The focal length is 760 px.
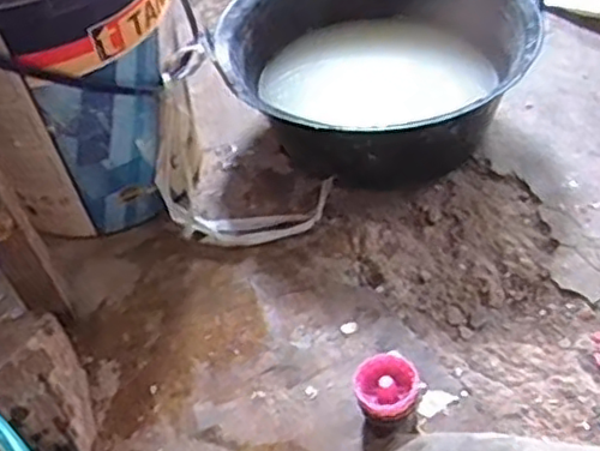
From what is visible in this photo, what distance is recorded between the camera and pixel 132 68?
2.897ft

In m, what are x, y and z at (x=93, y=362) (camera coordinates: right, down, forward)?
(-0.238, 0.159, 0.907)

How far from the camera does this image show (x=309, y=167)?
1.06 m

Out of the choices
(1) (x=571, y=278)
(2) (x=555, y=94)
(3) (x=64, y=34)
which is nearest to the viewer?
(3) (x=64, y=34)

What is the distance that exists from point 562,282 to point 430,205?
0.686ft

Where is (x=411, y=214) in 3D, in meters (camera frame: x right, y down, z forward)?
(0.151, -0.015, 1.023)

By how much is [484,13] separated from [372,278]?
0.44 meters

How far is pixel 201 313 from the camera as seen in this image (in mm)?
937

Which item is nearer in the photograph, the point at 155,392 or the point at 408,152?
the point at 155,392

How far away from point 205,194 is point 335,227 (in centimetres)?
20.2

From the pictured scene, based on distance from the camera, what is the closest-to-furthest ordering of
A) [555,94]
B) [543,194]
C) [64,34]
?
[64,34] → [543,194] → [555,94]

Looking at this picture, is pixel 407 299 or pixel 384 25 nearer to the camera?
pixel 407 299

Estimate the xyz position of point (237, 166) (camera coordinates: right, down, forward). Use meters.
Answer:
(-0.088, -0.084, 1.097)

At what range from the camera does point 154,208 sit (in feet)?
3.37

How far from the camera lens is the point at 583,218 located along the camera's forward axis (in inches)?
38.19

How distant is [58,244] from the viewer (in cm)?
104.5

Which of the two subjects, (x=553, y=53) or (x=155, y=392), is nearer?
(x=155, y=392)

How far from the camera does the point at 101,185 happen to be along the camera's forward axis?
0.96 meters

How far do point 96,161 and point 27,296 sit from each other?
176 mm

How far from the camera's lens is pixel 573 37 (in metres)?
1.26

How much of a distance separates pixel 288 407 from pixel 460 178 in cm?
43.1

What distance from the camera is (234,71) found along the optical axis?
104.4 centimetres

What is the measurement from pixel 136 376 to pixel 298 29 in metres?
0.65
